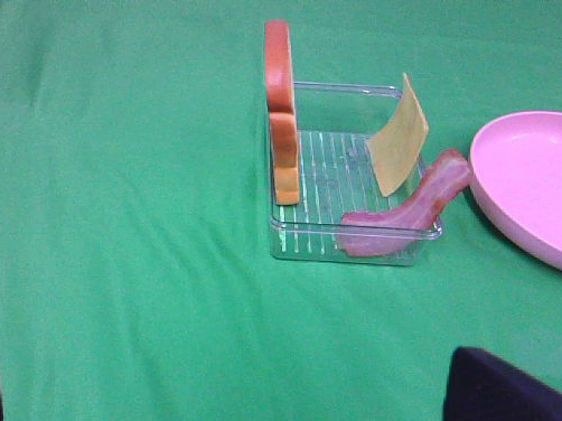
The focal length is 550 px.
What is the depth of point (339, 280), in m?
0.453
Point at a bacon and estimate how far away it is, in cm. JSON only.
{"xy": [447, 176], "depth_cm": 43.0}
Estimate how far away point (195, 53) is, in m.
0.661
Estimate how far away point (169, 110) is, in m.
0.588
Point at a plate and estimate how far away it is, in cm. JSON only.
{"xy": [527, 153], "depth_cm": 56.0}
